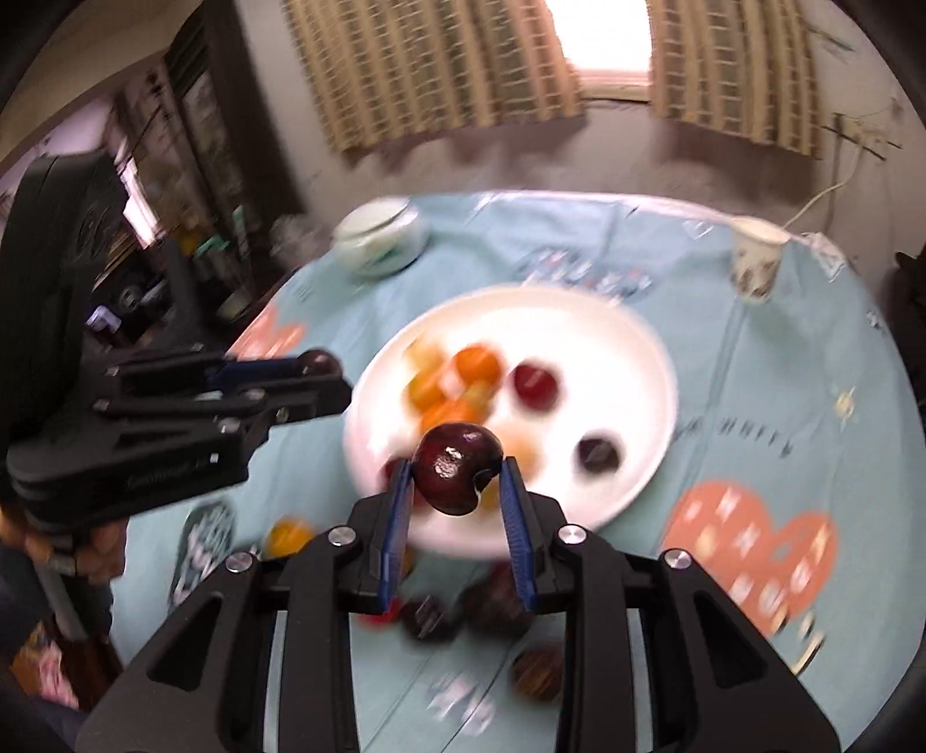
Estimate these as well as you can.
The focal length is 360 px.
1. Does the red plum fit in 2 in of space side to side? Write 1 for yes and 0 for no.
1
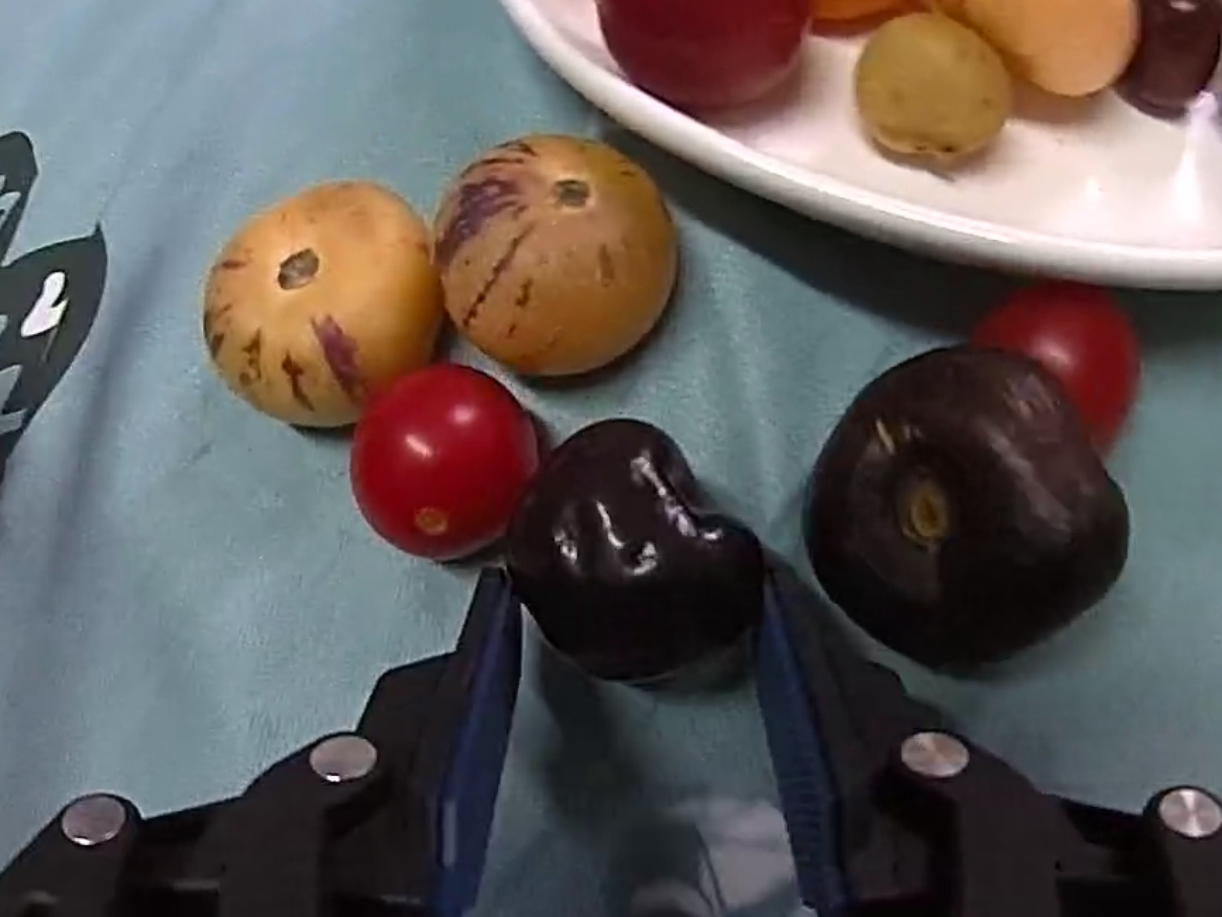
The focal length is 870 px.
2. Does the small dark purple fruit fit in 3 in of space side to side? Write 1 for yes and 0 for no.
1
